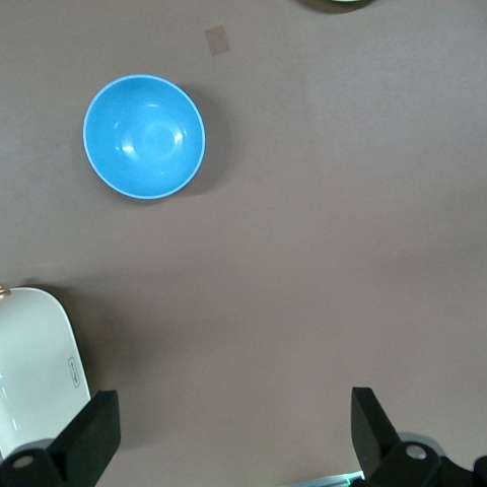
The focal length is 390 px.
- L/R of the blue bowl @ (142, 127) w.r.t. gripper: left
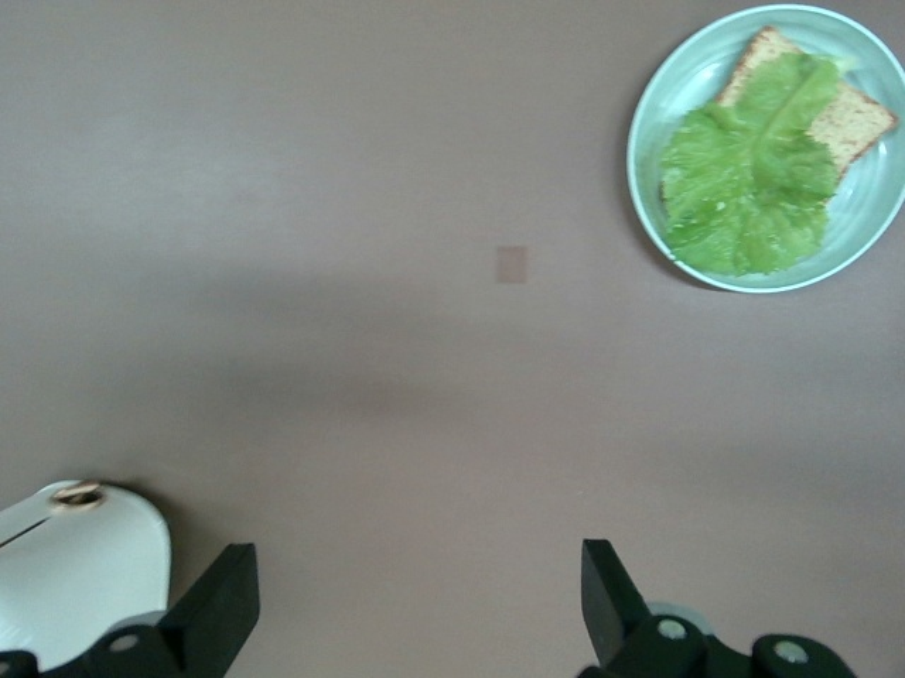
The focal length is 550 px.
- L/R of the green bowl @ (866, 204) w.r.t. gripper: right
